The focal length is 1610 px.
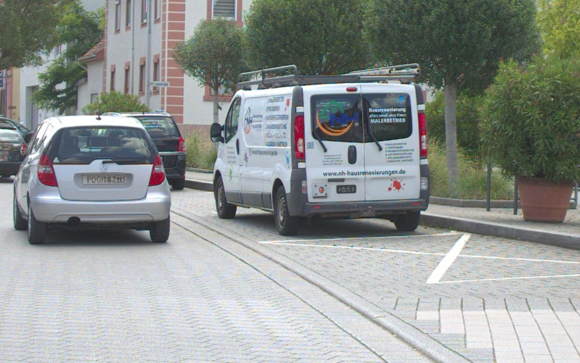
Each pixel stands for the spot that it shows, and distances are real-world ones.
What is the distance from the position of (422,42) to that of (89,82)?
48304mm

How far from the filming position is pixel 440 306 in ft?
44.9

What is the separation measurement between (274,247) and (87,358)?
8.93m

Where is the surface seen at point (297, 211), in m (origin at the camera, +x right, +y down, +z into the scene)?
(0.10, 0.38, 20.69)

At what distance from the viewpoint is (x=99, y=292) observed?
15096mm

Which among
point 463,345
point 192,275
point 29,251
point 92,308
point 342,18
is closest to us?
point 463,345

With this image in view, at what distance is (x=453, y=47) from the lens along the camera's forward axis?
26719 mm

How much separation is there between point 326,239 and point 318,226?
321 millimetres

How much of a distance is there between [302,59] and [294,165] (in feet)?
42.8

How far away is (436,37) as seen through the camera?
26.8 metres

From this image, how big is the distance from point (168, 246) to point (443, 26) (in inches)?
335

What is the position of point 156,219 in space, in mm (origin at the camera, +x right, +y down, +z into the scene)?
(-1611, 455, 19392)

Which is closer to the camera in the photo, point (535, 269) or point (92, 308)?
point (92, 308)

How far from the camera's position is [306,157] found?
2017 cm

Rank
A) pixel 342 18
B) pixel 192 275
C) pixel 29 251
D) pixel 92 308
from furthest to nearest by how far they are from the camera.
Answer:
pixel 342 18 → pixel 29 251 → pixel 192 275 → pixel 92 308

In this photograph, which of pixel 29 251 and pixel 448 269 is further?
pixel 29 251

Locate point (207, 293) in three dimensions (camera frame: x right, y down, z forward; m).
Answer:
(-0.78, 1.04, 15.07)

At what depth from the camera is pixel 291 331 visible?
488 inches

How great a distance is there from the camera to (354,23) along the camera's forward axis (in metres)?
33.4

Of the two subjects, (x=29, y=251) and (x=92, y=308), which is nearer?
(x=92, y=308)

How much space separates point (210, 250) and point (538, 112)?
466cm

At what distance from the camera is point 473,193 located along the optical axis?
86.3ft

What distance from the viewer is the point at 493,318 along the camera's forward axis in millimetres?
12896
